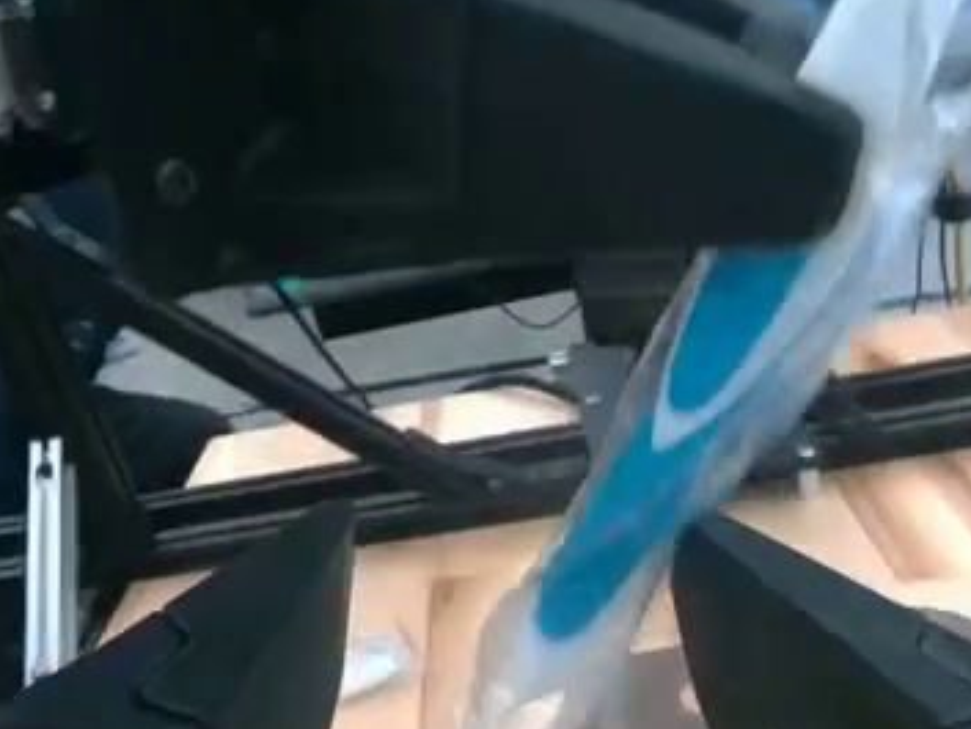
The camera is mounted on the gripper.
### Could you estimate how far the wrapped toothbrush at column 678, row 460 is from the camera in inches? A rough figure will do. Number only.
4

### can u tell if the wrapped toothbrush at column 678, row 460 is left or right of gripper
right

### Up or down relative to the camera picture to get the arm pointing at the wrapped toothbrush at column 678, row 460?
up

